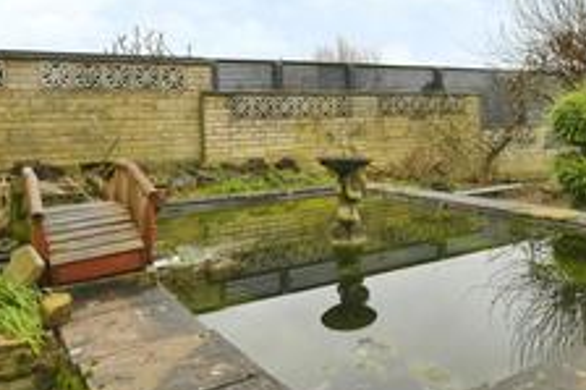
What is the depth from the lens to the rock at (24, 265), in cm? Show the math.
Edges: (24, 244), (24, 286)
Physical size parallel to the image plane ≈ 23.0 cm
Size in the image = 286 − 244 = 42 px
Focal length ≈ 550 px
Distance from the camera = focal length × physical size / size in the image = 550 × 23.0 / 42 = 301.2 cm
